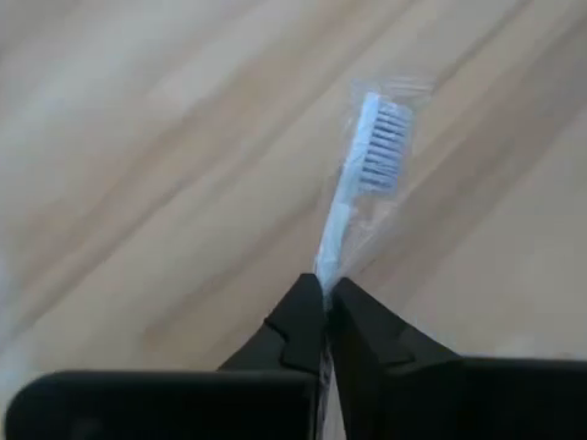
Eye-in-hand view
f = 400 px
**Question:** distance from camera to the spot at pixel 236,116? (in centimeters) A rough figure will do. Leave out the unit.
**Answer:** 17

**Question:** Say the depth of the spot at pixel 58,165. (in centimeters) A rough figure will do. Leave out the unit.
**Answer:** 16

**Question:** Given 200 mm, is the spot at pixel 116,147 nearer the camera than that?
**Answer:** yes

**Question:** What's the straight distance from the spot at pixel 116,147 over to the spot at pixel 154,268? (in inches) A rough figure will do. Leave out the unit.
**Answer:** 2

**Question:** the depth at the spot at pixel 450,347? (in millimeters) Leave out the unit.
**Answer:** 136

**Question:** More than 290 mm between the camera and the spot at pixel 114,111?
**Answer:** no

